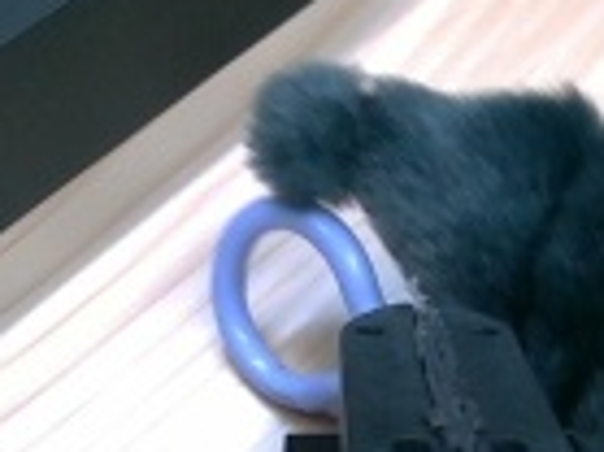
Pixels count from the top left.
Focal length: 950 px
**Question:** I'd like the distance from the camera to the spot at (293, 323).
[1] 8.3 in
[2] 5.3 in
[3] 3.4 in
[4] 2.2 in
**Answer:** 2

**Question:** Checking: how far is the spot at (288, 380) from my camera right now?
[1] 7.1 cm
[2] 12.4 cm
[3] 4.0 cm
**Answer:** 2

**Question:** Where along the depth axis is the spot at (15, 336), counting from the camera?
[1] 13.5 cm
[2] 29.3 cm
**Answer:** 1

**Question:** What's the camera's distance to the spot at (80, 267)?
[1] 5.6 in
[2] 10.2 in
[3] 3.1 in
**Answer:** 1

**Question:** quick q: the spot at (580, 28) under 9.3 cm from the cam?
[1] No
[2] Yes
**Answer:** 1

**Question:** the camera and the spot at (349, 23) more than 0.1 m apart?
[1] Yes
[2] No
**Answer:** 1

